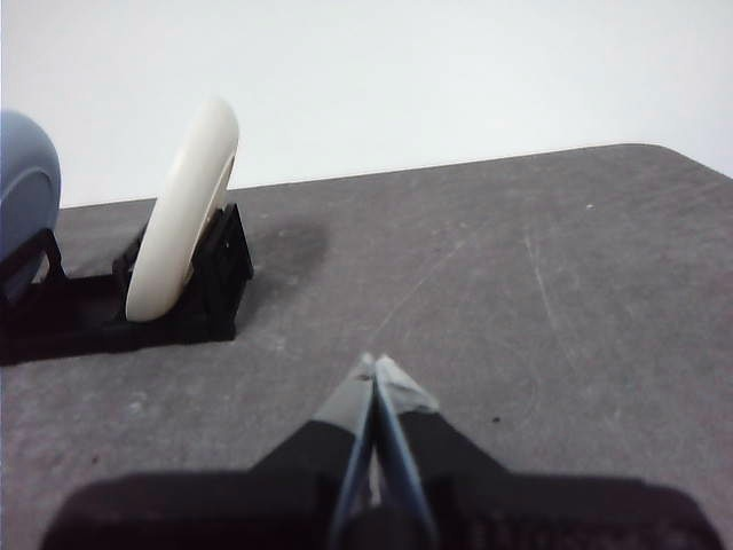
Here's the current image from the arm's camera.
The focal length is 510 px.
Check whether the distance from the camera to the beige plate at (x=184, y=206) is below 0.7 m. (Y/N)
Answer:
Y
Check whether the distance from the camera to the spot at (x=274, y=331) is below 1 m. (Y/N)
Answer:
Y
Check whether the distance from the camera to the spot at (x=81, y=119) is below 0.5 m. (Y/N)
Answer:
N
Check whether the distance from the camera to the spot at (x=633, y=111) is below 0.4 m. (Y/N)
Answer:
N
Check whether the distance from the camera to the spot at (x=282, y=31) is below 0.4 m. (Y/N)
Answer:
N
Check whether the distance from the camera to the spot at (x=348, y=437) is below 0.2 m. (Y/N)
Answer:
Y
